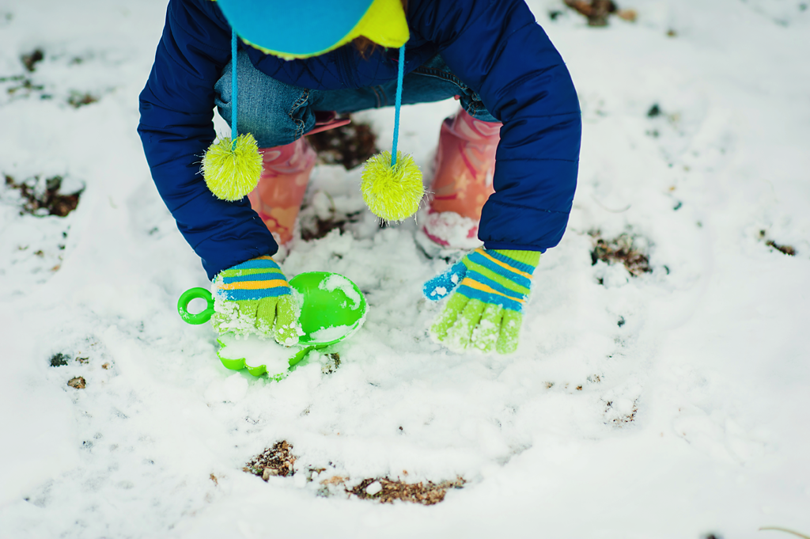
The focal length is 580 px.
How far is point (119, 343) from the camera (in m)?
0.645
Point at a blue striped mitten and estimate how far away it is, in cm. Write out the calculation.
Position in the image: (482, 300)
Opposite edges: (445, 345), (524, 250)
Span in the image = √((524 − 445)² + (345 − 250)²) = 124 px
Real span ≈ 11.9 cm
Depth = focal length × real span / span in the image = 580 × 11.9 / 124 = 55.7 cm
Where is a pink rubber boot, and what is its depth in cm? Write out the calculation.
Position in the image: (462, 180)
Opposite edges: (448, 246), (473, 119)
Span in the image = √((473 − 448)² + (246 − 119)²) = 129 px
Real span ≈ 17.5 cm
Depth = focal length × real span / span in the image = 580 × 17.5 / 129 = 78.7 cm
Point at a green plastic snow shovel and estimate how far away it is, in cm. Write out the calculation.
Position in the image: (315, 320)
Opposite edges: (217, 341), (367, 305)
Span in the image = √((367 − 217)² + (341 − 305)²) = 154 px
Real span ≈ 16.3 cm
Depth = focal length × real span / span in the image = 580 × 16.3 / 154 = 61.4 cm
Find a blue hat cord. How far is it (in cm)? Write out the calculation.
Position in the image: (393, 172)
Opposite edges: (390, 221), (403, 45)
Span in the image = √((403 − 390)² + (221 − 45)²) = 176 px
Real span ≈ 17.5 cm
Depth = focal length × real span / span in the image = 580 × 17.5 / 176 = 57.7 cm
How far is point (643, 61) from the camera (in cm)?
96.3
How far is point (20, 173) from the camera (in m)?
0.806
